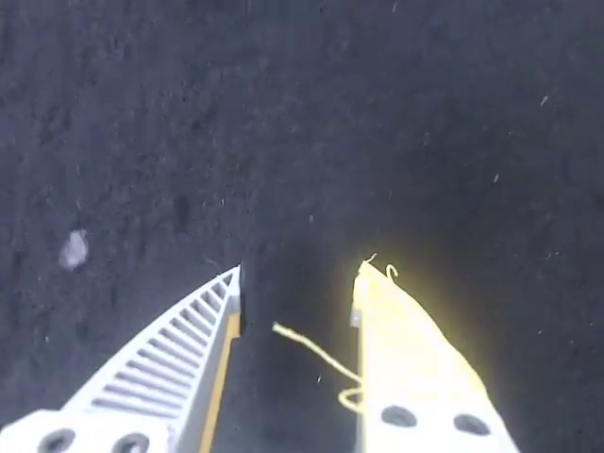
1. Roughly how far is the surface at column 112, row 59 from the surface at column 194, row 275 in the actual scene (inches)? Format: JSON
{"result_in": 3.7}
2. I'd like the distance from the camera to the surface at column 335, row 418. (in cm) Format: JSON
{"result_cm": 15.4}
